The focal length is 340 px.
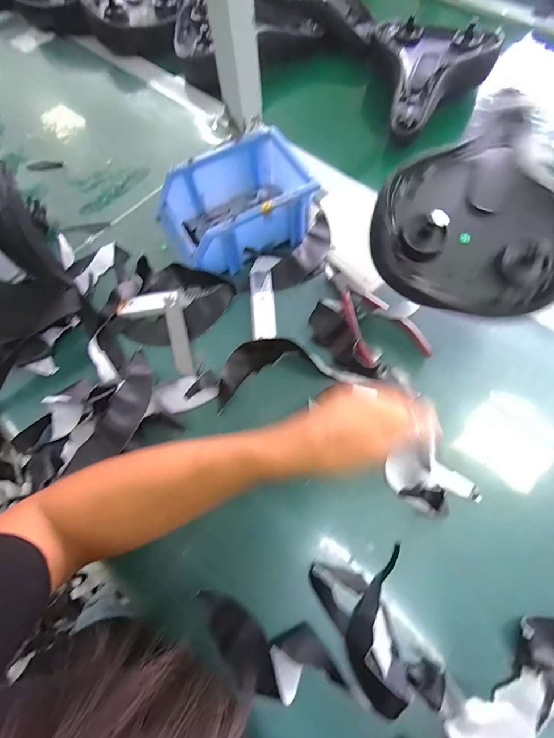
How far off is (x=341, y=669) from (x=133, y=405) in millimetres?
297

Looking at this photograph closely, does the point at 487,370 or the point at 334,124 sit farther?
the point at 334,124

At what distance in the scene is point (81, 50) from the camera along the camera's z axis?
79.4cm

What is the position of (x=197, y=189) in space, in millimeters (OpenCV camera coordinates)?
(-102, -230, 432)

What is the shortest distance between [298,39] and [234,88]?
255mm

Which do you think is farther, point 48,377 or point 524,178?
point 48,377

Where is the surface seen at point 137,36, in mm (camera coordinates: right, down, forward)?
(-268, -640, 652)

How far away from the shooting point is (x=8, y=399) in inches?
15.35

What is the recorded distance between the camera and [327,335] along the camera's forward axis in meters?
0.379

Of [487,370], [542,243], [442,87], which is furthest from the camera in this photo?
[442,87]

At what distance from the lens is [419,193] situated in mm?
322

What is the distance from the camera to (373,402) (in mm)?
265

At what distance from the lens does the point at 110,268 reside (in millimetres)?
451

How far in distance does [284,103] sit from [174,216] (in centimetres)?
44.0

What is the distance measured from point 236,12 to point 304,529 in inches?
23.01

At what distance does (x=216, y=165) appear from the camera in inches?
16.85

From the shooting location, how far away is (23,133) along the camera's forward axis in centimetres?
65.0

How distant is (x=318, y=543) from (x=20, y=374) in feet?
1.221

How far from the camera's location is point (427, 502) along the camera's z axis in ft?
1.026

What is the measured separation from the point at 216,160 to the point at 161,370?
0.272 m

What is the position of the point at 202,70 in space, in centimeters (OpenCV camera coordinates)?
(-14.2, -56.9, 64.6)

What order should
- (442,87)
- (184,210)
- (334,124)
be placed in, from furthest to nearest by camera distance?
1. (334,124)
2. (442,87)
3. (184,210)

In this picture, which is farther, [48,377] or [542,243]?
[48,377]
